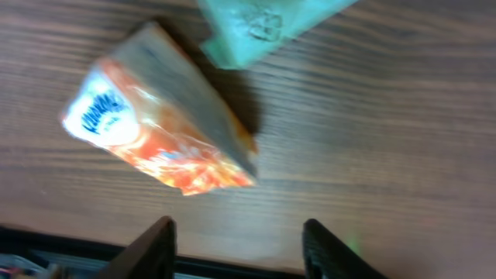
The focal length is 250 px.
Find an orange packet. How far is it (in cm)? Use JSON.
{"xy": [147, 111], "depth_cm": 8.9}
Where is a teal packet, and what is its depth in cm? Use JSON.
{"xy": [256, 24], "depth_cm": 6.8}
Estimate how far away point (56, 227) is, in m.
0.292
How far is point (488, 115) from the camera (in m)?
0.103
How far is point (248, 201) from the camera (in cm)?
18.3
